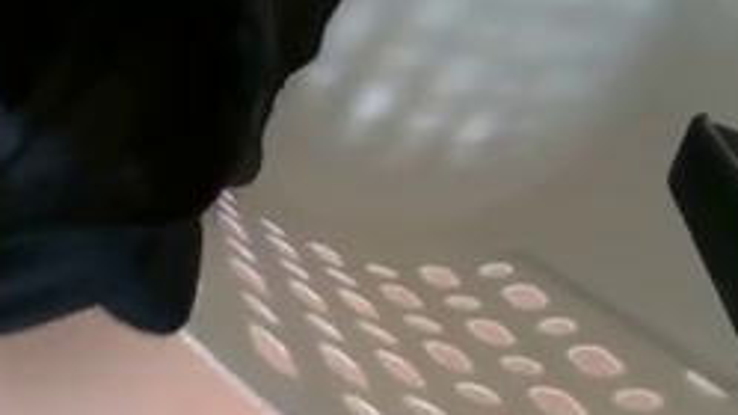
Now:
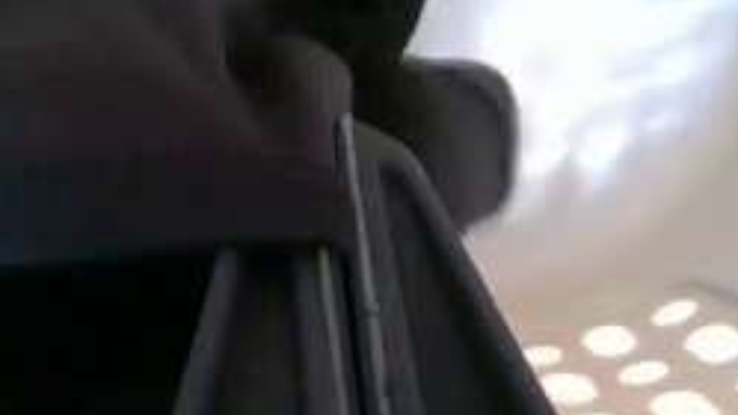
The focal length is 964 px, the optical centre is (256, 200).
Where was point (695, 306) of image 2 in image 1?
[512, 269]
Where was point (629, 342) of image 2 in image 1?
[455, 281]
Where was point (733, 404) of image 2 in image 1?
[526, 336]
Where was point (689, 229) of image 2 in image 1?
[523, 214]
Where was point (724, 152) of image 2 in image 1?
[569, 161]
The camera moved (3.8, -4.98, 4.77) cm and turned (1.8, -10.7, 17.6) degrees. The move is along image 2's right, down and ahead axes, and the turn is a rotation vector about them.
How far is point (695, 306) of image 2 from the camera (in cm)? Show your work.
Same point in image 1: (512, 269)
Lens distortion: small
With the camera's turn undone = (512, 269) rotated by (-1.8, 10.7, -17.6) degrees = (730, 190)
Shift in y = 190 - 306 = -116 px
Pixels from centre = 190 - 200 = -10 px
Depth = (focal length * move down - pixels from centre * move ahead) / shift = (964 * (-4.98) - (-10) * 4.77) / (-116) = (-4800.72 - (-47.7)) / (-116) = -4753.02 / (-116) = 41.0 cm
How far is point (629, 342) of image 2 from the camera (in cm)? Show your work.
Same point in image 1: (455, 281)
Lens distortion: small
With the camera's turn undone = (455, 281) rotated by (-1.8, 10.7, -17.6) degrees = (672, 220)
Shift in y = 220 - 342 = -122 px
Pixels from centre = 220 - 200 = 20 px
Depth = (focal length * move down - pixels from centre * move ahead) / shift = (964 * (-4.98) - 20 * 4.77) / (-122) = (-4800.72 - 95.4) / (-122) = -4896.12 / (-122) = 40.1 cm
